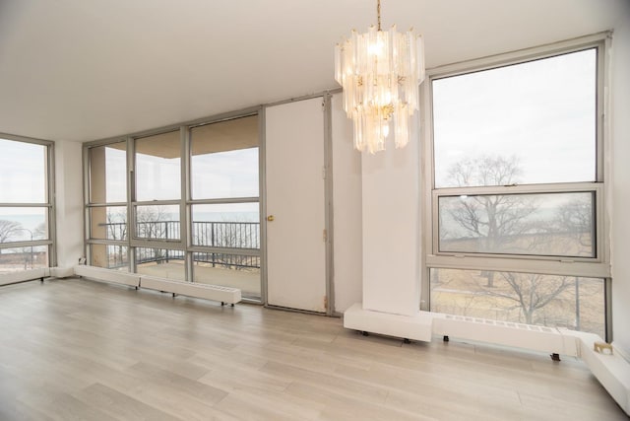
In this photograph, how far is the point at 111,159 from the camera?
550cm

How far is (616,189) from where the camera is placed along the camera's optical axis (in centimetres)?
215

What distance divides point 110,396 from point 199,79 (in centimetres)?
293

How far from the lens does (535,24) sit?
2.11m

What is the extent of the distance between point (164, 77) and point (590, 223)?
4.32 m

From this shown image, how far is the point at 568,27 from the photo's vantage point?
215 centimetres

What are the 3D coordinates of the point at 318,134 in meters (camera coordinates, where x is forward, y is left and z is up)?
(3.33, -0.04, 0.93)

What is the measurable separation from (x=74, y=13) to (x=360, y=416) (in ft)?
10.9

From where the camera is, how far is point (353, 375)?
81.8 inches

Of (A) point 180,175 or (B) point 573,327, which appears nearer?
(B) point 573,327

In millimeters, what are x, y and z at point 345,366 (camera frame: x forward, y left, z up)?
(2201, -244, -1261)

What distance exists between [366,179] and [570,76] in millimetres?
1982

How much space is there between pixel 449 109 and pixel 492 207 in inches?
42.9

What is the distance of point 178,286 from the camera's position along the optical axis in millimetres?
3992

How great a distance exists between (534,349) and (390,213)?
5.24 ft

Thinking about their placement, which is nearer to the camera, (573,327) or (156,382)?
(156,382)

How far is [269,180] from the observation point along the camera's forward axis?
144 inches

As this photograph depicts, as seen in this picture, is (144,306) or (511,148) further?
(144,306)

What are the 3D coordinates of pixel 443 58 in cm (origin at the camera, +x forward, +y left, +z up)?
(261, -123, 146)

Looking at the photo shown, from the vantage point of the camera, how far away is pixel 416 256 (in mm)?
2582

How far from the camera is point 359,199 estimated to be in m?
3.11

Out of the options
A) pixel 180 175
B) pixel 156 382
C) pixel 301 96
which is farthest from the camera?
pixel 180 175

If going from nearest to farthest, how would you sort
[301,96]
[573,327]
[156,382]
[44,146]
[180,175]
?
[156,382] → [573,327] → [301,96] → [180,175] → [44,146]
